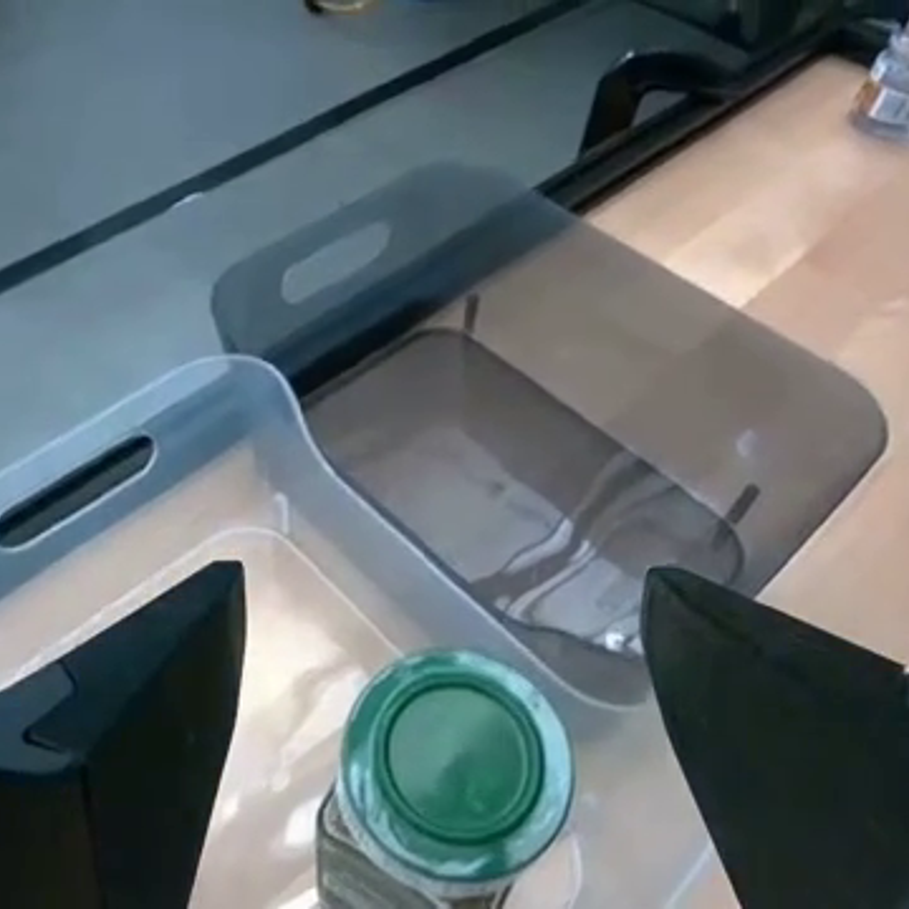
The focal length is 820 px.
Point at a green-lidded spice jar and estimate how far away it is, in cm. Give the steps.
Location: (448, 804)
Edges: (339, 780), (571, 780)
Size in the image = 571 − 339 = 232 px
Physical size ≈ 3.9 cm
Depth = focal length × physical size ÷ size in the image = 820 × 3.9 ÷ 232 = 13.8 cm
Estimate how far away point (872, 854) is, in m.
0.07
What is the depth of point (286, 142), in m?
1.97
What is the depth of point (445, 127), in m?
2.04
